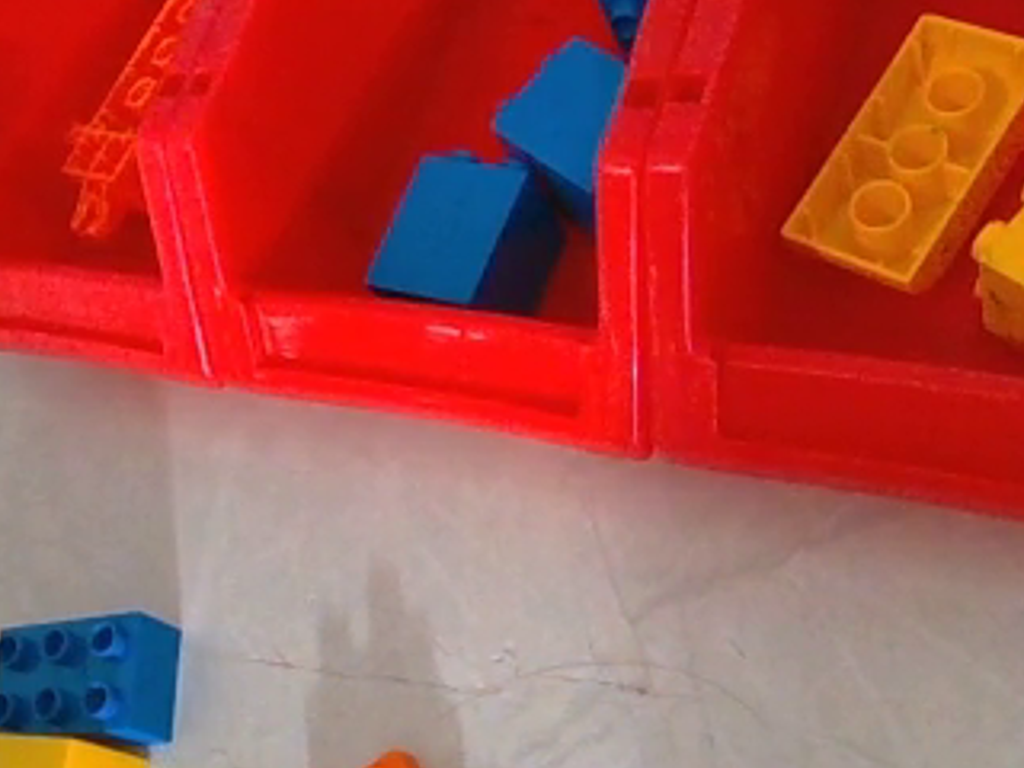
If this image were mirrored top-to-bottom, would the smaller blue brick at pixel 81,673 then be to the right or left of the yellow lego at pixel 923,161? left
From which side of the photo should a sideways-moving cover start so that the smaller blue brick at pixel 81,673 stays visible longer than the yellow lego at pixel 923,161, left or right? right
